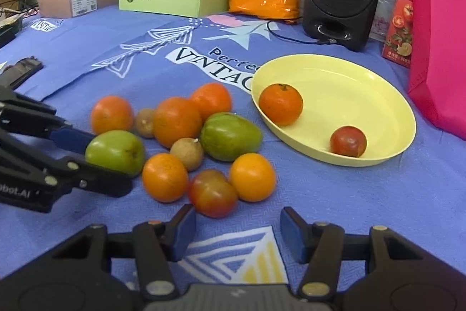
The side of the image the orange at 251,174 must move toward to reach the yellow plate at 340,92 is the right.
Compared with the yellow plate at 340,92, the orange at 251,174 is, in distance from the camera, closer.
Horizontal move in the image needed to bring the yellow plate at 340,92 to the green fruit at 229,136: left.
toward the green fruit at 229,136, the camera-relative depth direction for the yellow plate at 340,92: closer
Sliding the orange at 251,174 over to the yellow plate at 340,92 would move it in the image in this vertical direction: up.
